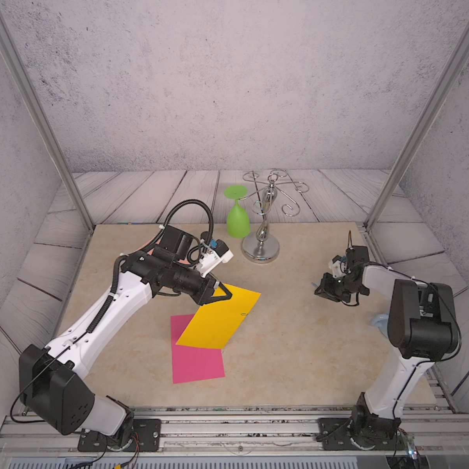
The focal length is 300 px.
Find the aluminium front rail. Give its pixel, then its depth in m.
(238, 435), 0.758 m
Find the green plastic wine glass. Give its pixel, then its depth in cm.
(238, 226), 101.6 cm
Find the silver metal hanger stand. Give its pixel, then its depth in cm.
(277, 181), 92.5 cm
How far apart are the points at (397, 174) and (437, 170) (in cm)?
16.5
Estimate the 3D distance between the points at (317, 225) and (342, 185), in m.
0.190
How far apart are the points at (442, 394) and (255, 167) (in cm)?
89.3
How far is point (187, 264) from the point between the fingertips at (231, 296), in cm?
14.2
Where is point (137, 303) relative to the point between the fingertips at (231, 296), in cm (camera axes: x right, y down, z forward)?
-17.5, -2.0, -20.2
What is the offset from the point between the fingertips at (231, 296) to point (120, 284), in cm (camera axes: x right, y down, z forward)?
-20.4, -5.5, -20.4
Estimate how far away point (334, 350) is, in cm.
89.2
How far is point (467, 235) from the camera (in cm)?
79.6
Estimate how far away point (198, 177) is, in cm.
110.4
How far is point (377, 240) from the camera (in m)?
1.237
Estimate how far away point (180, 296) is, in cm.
66.9
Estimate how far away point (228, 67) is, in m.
0.827
